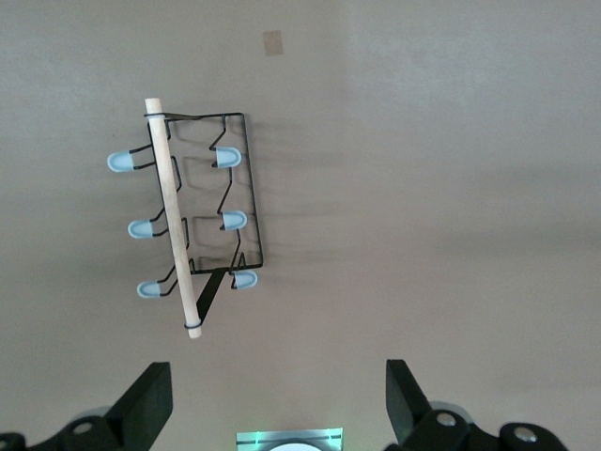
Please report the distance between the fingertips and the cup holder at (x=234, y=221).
The straight-line distance between the gripper tips and the cup holder at (x=234, y=221) is 0.252 m.

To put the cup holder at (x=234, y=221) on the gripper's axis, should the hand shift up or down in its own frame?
To aim directly at the cup holder at (x=234, y=221), the end effector must shift, in its own frame, up.

